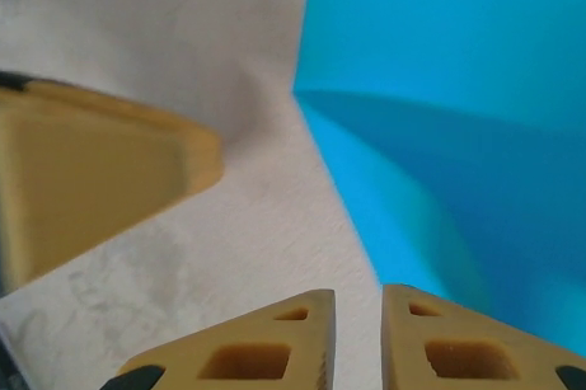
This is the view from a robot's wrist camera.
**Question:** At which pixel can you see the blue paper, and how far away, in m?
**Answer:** (x=525, y=43), 0.109 m

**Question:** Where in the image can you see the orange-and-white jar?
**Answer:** Not in the image

